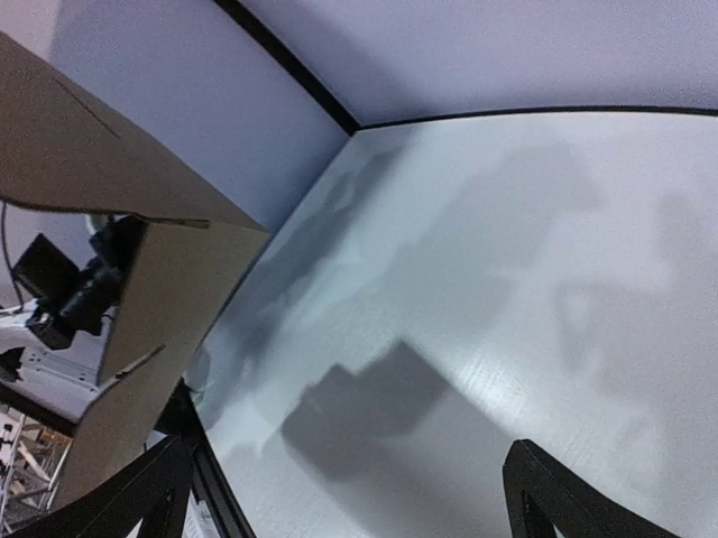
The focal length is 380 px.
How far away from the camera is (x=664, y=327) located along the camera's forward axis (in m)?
0.238

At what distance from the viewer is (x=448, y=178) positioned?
21.63 inches

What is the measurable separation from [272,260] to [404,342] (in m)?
0.431

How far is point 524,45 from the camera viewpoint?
17.16 inches

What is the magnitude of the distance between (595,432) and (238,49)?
3.112 ft

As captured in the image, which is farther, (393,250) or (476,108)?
(476,108)

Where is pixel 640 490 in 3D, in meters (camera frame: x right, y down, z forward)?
(0.207, 0.157, 0.187)

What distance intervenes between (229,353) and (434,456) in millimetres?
472

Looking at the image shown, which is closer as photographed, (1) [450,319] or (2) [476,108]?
(1) [450,319]

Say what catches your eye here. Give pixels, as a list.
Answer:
- box (146, 291)

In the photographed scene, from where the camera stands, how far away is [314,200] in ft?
2.695

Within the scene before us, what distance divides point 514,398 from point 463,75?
0.516 metres

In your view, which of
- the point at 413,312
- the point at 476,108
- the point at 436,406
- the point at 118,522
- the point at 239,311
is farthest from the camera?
the point at 239,311

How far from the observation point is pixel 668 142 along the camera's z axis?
12.30 inches

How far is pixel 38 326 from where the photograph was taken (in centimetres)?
37.4

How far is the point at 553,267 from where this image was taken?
34.9cm

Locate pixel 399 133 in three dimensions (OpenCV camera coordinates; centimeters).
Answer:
(10.3, -27.5, 74.1)

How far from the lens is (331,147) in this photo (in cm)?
95.6
